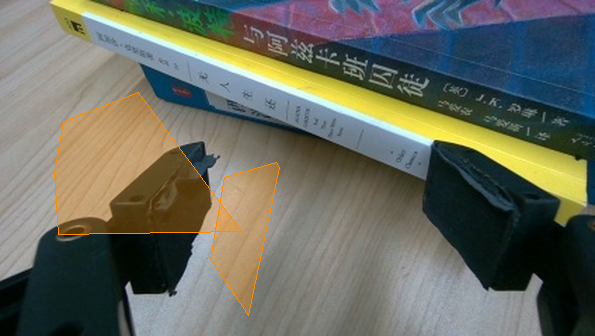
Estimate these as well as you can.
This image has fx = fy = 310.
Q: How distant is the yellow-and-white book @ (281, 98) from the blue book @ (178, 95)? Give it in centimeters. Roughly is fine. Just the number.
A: 8
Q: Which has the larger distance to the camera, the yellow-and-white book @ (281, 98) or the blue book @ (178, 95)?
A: blue book
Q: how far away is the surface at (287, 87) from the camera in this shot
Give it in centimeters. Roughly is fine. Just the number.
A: 11
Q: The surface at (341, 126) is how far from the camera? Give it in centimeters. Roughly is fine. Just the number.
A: 11
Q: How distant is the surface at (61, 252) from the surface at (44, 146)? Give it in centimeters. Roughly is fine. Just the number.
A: 14
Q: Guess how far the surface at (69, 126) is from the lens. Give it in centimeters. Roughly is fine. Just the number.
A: 17
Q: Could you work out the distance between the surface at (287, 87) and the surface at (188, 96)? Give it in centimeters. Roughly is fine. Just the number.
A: 8
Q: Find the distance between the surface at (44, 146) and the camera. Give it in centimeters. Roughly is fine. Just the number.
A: 16
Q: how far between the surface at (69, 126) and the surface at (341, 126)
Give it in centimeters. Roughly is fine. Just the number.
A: 15
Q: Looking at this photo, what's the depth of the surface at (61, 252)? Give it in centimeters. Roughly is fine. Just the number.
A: 6
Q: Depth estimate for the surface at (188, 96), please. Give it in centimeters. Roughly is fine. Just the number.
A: 16
